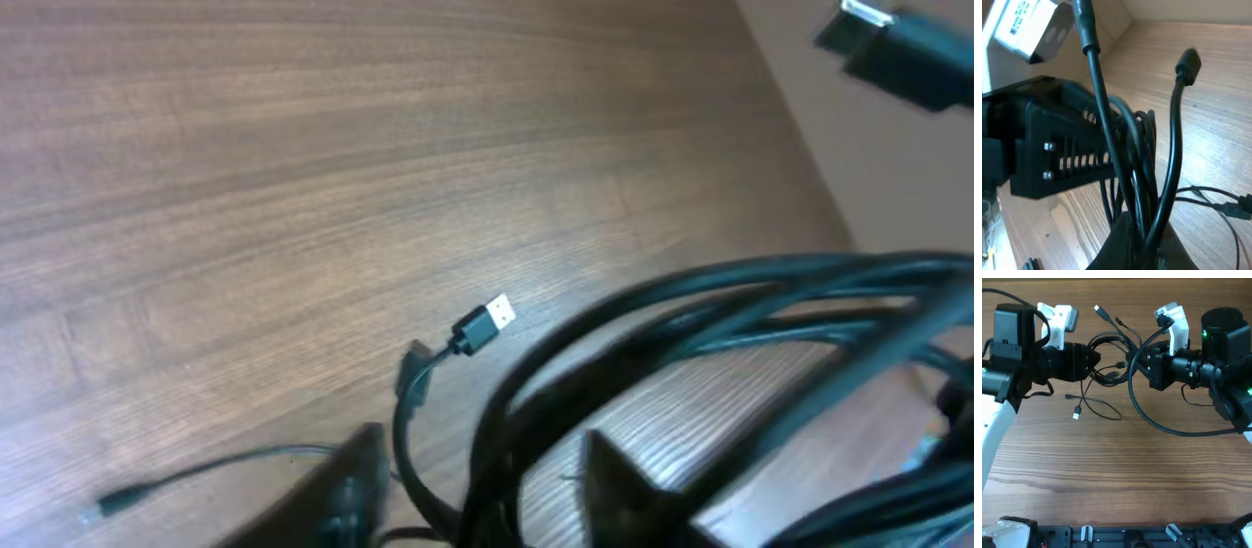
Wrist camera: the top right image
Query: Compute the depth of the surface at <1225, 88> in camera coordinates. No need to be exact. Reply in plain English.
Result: From where the picture was taken, the surface at <1225, 88> is about 49 cm away.
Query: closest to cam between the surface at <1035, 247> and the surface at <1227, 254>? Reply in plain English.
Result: Comparing how far the surface at <1035, 247> and the surface at <1227, 254> are from the camera, the nearer is the surface at <1227, 254>.
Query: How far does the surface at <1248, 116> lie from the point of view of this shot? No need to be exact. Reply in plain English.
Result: The camera depth at the surface at <1248, 116> is 43 cm.
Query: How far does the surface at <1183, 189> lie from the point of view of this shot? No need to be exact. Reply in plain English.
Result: The surface at <1183, 189> has a depth from the camera of 43 cm.
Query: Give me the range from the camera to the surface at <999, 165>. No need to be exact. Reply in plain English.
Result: From the look of it, the surface at <999, 165> is 15 cm from the camera.
